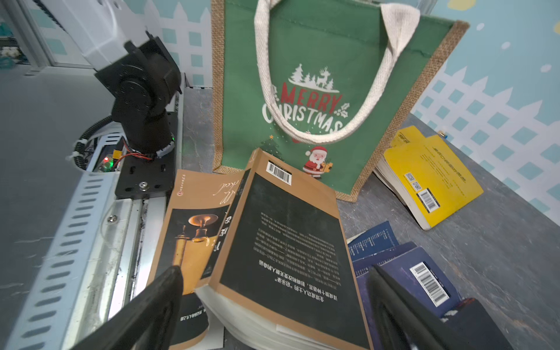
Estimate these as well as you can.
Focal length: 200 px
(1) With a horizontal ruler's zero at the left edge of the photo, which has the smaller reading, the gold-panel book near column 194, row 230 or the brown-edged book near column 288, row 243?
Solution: the gold-panel book
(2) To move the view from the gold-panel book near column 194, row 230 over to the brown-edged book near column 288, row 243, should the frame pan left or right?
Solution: right
